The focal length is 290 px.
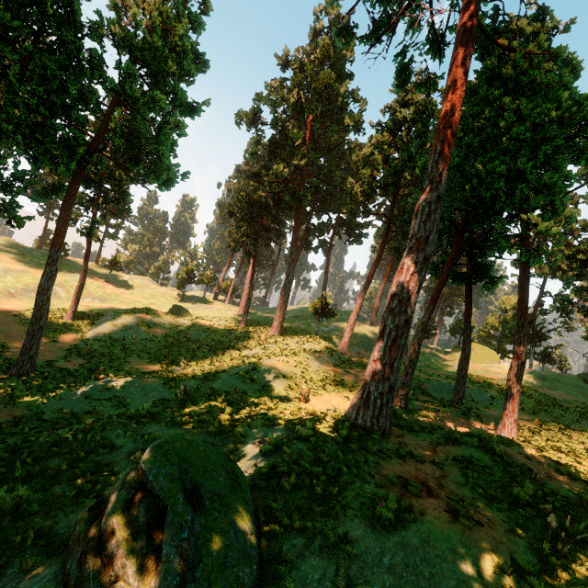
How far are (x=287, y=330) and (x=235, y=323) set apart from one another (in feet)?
21.4

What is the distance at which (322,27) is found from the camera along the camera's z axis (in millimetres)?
35781

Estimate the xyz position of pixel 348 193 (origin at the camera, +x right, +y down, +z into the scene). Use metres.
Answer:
(6.03, -11.09, 32.41)

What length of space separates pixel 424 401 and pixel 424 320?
6071 mm

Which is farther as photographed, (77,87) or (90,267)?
(90,267)

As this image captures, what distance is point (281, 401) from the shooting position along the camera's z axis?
14.2m

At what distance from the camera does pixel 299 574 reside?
17.8ft

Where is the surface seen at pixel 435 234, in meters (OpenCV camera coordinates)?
(5.40, -2.27, 11.27)

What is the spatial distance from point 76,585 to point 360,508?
5.28 metres

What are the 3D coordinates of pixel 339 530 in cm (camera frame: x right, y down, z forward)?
(94, 489, 608)

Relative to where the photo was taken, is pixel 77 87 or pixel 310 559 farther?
pixel 77 87

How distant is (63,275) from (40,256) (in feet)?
23.7

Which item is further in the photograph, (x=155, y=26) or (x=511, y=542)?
(x=155, y=26)

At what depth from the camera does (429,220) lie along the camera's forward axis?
11211 mm

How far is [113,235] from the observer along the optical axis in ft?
204

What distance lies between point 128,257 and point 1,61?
220ft

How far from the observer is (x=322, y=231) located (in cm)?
4934

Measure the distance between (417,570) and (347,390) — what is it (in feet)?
41.1

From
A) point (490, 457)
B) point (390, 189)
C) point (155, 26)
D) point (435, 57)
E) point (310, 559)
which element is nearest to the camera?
point (310, 559)

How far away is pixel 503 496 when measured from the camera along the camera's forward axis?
7.53 m

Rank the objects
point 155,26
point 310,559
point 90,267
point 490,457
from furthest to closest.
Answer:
point 90,267, point 155,26, point 490,457, point 310,559

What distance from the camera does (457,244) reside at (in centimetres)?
1805

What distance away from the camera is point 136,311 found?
31688mm
